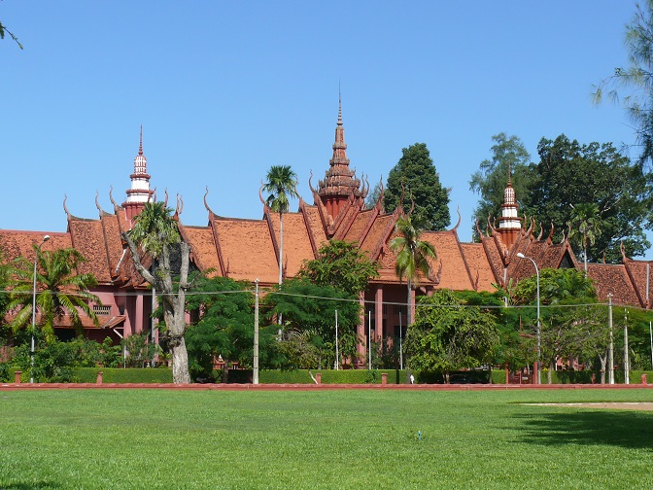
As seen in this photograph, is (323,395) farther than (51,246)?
No

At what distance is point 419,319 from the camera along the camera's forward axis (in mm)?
52912

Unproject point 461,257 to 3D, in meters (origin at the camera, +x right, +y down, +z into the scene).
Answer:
(8.71, 0.79, 71.26)

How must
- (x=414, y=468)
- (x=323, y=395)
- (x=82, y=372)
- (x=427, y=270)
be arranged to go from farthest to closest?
(x=427, y=270) → (x=82, y=372) → (x=323, y=395) → (x=414, y=468)

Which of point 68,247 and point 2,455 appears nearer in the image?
point 2,455

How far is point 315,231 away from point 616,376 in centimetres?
1952

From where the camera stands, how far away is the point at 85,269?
62.1m

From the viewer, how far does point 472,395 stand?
39011 mm

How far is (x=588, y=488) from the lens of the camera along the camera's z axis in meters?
10.8

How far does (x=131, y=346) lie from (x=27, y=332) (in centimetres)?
514

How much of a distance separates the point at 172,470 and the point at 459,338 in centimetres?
4059

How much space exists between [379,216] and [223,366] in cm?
1533

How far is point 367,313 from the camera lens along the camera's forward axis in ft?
206

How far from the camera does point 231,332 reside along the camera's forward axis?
49.4 meters

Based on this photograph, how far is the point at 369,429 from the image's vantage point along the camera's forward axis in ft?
61.0

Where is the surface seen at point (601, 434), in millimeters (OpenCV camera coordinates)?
(4552, 3134, 18271)

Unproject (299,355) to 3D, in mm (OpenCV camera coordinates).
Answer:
(-1253, 5172, 51554)

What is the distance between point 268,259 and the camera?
64.0 meters

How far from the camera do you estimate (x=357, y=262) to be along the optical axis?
57.8 metres

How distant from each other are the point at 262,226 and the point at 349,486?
181 feet

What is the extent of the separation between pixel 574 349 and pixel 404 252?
971 centimetres

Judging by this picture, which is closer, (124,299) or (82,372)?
(82,372)

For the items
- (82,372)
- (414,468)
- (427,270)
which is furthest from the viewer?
(427,270)
